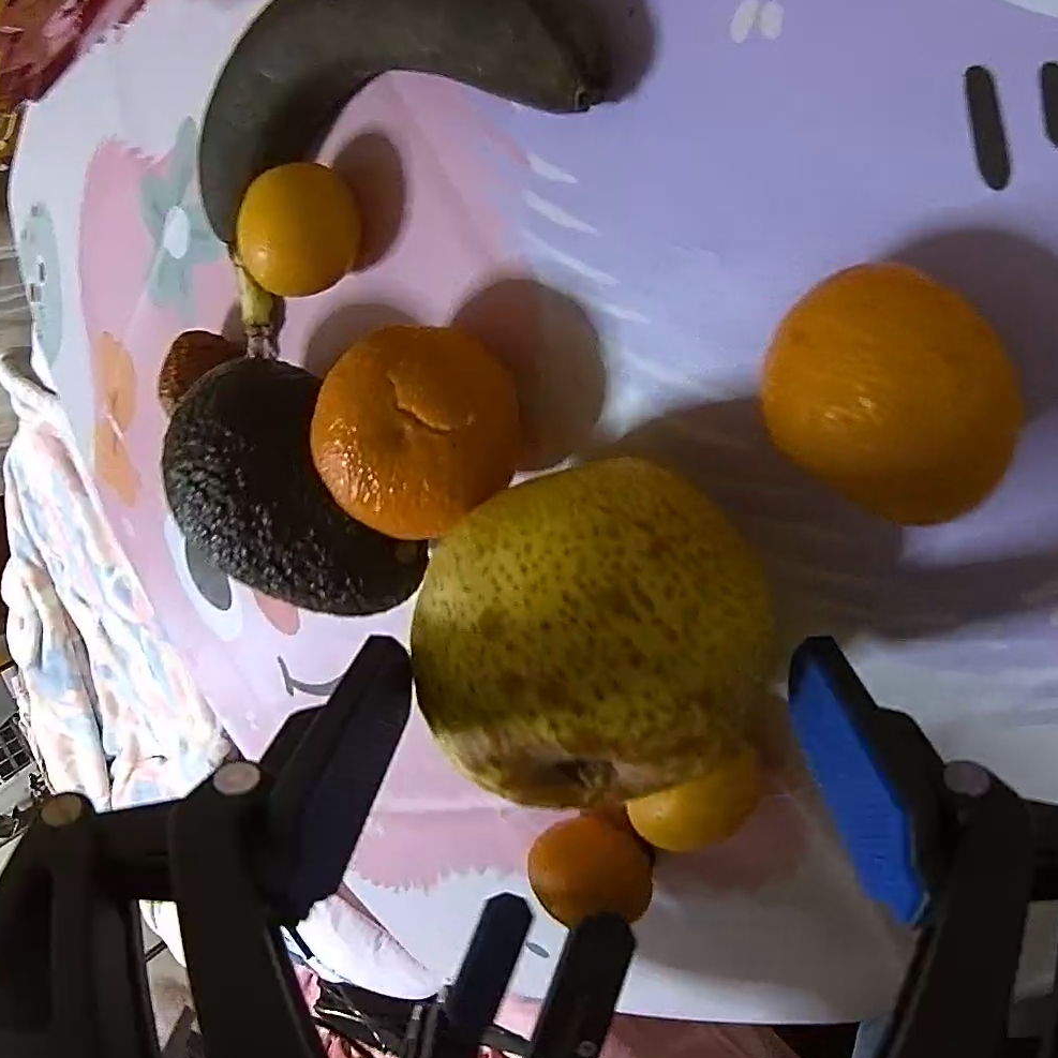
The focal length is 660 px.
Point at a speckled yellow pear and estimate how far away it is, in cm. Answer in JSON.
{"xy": [598, 625], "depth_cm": 9.5}
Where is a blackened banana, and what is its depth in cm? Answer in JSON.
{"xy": [405, 25], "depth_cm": 10.7}
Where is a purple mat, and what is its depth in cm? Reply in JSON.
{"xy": [813, 110], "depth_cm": 10.2}
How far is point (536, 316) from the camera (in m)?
0.143
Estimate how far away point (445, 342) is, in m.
0.129
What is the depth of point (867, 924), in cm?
15.5
